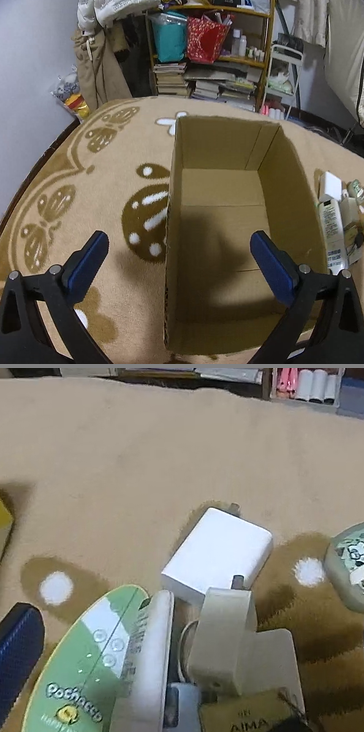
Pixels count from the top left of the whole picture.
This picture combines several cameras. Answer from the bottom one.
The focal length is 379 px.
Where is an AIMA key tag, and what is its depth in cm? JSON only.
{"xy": [249, 723], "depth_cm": 17.2}
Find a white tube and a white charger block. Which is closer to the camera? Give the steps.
White tube: pixel (144, 704), depth ≈ 16.9 cm
White charger block: pixel (218, 557), depth ≈ 23.7 cm
Comparison: 16.9 < 23.7
Closer: white tube
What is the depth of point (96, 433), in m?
0.370
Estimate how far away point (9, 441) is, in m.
0.371
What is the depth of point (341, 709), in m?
0.184
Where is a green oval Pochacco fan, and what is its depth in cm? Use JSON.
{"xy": [77, 680], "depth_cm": 20.2}
